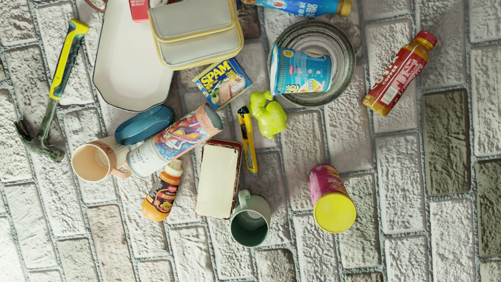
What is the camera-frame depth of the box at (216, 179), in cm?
79.0
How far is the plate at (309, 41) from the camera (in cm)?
74.7
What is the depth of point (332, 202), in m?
0.67
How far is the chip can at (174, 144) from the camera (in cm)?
77.4
